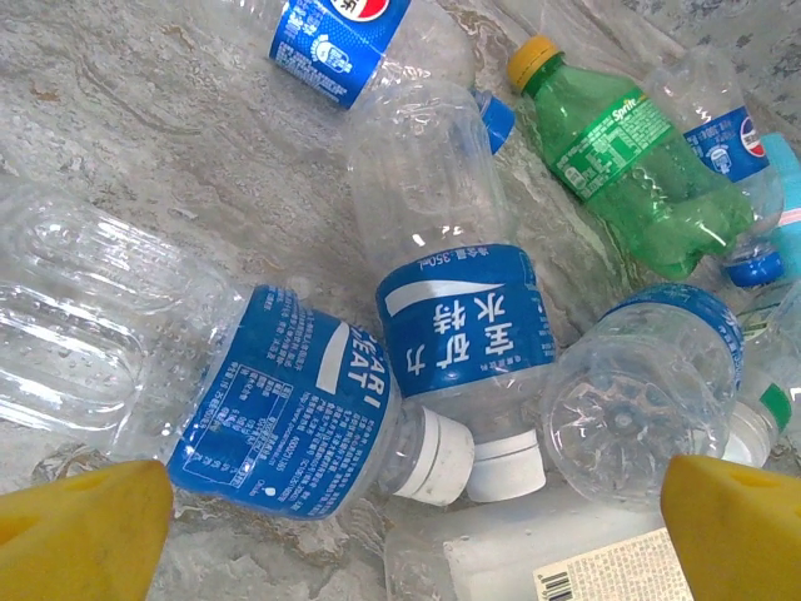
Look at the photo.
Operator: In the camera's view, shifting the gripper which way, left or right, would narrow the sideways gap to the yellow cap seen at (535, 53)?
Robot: right
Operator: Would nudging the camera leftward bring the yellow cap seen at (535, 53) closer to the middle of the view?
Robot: no
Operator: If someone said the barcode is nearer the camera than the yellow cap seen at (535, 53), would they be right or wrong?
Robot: right
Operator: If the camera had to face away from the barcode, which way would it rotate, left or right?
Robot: left
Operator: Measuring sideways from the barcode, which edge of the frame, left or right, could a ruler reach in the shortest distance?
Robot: right
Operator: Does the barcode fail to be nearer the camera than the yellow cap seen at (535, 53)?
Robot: no
